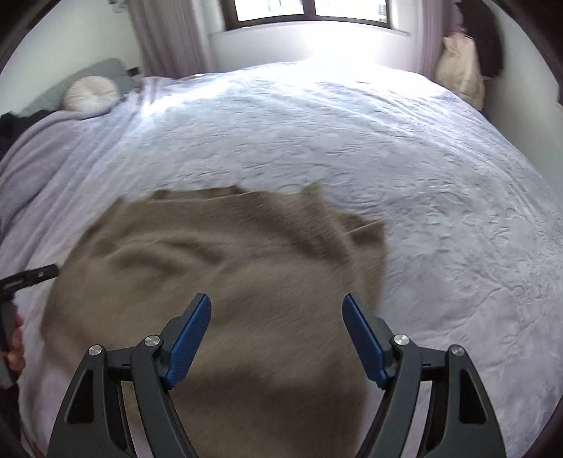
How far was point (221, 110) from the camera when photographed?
0.507 m

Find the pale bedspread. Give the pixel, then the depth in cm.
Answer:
(352, 134), 33.2 cm

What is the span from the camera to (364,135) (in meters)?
0.326

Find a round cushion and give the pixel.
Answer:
(92,93)

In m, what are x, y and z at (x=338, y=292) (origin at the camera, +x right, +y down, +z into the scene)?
(0.053, 0.044, 0.170)

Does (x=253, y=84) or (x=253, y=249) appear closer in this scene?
(x=253, y=249)

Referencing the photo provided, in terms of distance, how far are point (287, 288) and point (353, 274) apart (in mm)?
59

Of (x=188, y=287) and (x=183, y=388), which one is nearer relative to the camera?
(x=183, y=388)

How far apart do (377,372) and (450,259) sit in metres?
0.192

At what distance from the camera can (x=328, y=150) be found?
0.312 m

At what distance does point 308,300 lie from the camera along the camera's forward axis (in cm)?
16.8

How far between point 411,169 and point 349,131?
141 mm

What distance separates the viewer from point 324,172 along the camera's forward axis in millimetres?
282

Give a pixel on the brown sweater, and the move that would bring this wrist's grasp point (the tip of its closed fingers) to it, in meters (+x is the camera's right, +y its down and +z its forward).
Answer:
(225, 282), offset (-0.047, 0.003, 0.068)

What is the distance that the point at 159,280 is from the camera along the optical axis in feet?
0.684

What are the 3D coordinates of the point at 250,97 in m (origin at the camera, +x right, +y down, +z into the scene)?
(-0.071, -0.425, 0.543)

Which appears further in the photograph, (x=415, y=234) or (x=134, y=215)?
(x=134, y=215)

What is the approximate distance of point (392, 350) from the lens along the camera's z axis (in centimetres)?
6.6

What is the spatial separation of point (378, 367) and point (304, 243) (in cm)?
14.9

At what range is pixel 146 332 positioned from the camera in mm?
171
